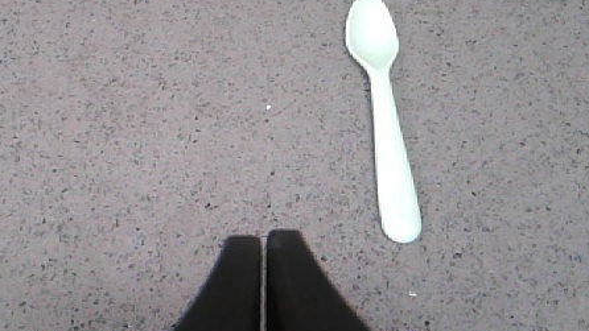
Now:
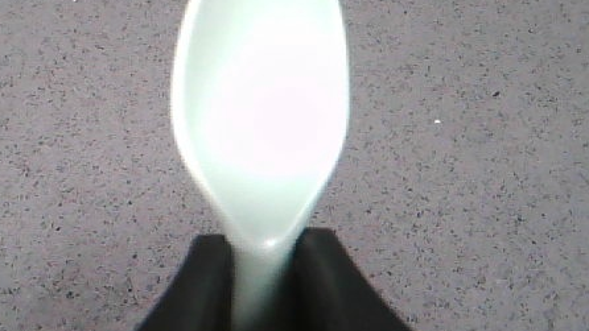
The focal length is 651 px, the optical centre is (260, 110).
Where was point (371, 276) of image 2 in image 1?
[526, 211]
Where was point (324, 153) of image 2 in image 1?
moved
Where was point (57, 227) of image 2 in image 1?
[194, 140]
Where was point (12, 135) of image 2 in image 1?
[148, 49]
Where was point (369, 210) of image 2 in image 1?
[522, 142]
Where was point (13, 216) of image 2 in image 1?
[151, 127]
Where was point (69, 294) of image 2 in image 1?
[208, 206]
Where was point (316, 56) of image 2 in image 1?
moved
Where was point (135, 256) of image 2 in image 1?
[273, 173]
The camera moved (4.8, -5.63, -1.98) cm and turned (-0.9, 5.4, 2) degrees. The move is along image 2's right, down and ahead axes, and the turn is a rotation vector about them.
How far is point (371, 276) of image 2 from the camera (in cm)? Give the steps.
In image 1: (526, 211)
Lens distortion: small
Corrected for the turn = (526, 211) rotated by (0.9, -5.4, -2) degrees = (459, 189)
Shift in x = 459 − 371 = 88 px
Pixels from centre = 459 − 260 = 199 px
Depth = (focal length × move right − pixels from centre × move ahead) / shift = (651 × 4.8 − 199 × (-1.98)) / 88 = (3124.8 − (-394.02)) / 88 = 3518.82 / 88 = 40.0 cm
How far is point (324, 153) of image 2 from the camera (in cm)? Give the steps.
In image 1: it moved, so can't triangulate
Depth by eye ≈ 12.5 cm
